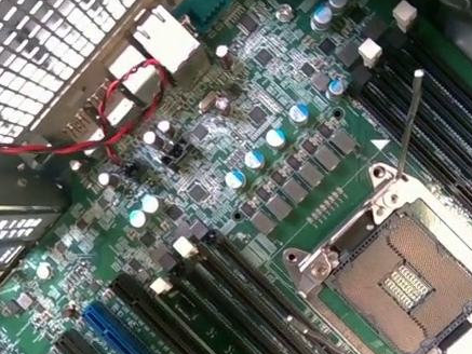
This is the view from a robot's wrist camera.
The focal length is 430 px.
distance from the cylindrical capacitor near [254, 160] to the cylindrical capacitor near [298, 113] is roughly 28 mm
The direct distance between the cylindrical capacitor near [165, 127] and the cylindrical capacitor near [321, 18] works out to 84 mm.
